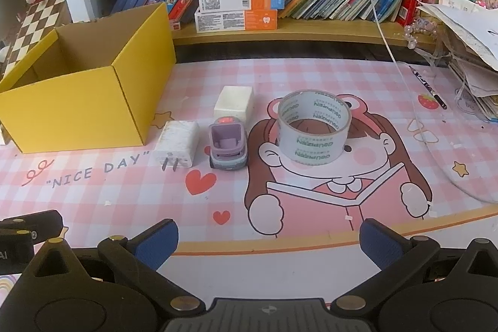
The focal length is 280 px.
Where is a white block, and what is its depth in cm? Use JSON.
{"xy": [235, 101], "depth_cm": 34.1}
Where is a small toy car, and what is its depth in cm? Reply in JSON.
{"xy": [227, 133], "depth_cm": 28.8}
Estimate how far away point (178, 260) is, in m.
0.233
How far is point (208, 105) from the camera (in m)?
0.380
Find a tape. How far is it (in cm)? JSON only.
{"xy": [307, 149], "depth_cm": 29.1}
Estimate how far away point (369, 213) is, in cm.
26.5
